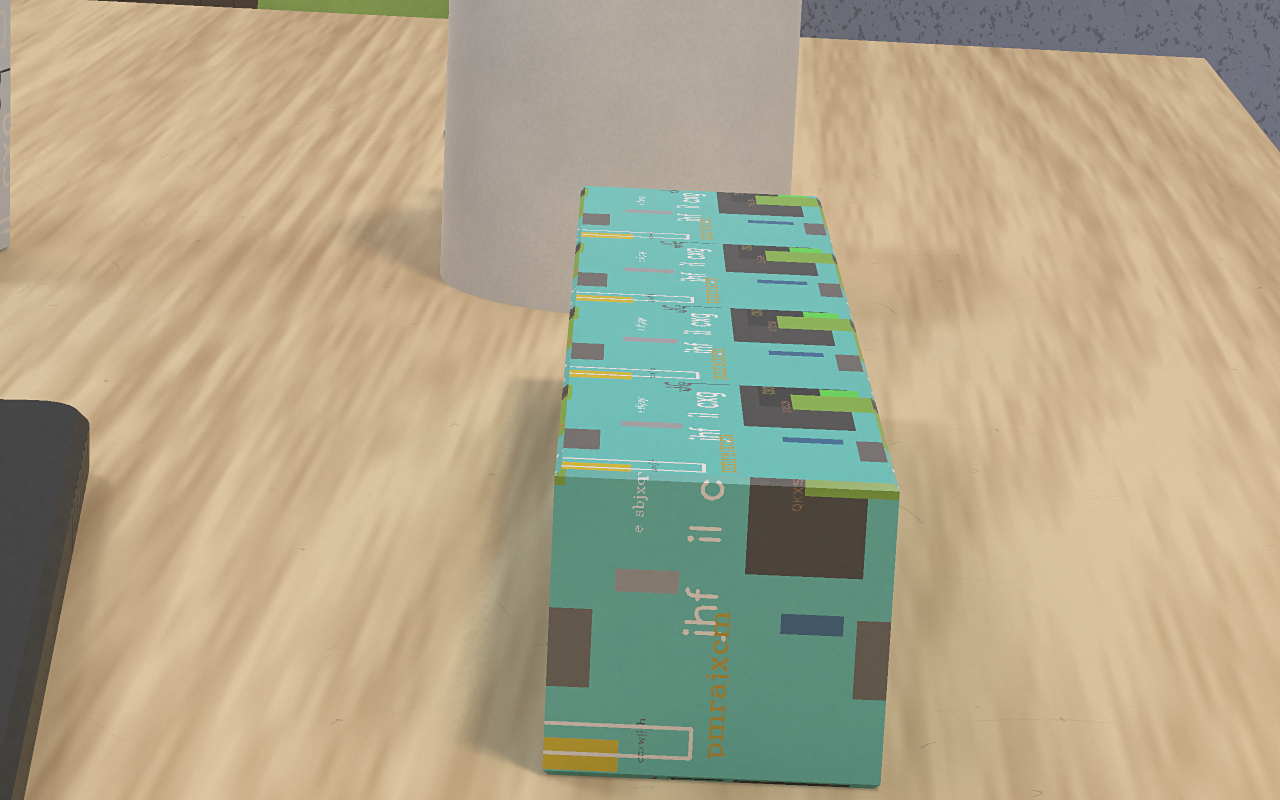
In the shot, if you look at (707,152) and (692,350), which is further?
(707,152)

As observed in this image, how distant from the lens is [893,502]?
1.460 ft

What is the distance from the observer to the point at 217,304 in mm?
719

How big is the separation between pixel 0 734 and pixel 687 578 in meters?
0.09

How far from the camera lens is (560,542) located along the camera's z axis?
446 mm

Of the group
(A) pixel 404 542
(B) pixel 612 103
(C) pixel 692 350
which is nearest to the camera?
(C) pixel 692 350

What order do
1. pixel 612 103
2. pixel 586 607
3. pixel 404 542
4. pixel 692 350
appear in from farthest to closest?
pixel 612 103, pixel 404 542, pixel 692 350, pixel 586 607

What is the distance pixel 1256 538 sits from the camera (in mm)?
582

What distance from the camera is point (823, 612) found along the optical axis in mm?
448

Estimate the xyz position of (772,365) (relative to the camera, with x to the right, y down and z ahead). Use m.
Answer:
(0.019, -0.005, 0.507)

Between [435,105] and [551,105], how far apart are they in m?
0.27

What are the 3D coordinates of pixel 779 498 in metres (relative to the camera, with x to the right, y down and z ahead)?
(0.018, 0.012, 0.445)

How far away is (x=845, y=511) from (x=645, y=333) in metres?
0.09

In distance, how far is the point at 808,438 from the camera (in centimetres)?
46.6

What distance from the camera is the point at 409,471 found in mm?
598

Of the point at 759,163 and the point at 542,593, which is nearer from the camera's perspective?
the point at 542,593

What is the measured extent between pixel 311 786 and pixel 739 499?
2.57 inches

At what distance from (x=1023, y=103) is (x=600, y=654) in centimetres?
61.2

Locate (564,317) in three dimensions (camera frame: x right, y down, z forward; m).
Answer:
(-0.016, -0.017, 0.723)

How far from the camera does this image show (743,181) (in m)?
0.73

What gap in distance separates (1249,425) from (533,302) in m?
0.15

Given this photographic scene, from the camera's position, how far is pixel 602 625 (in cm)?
44.9

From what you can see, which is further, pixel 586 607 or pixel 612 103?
pixel 612 103
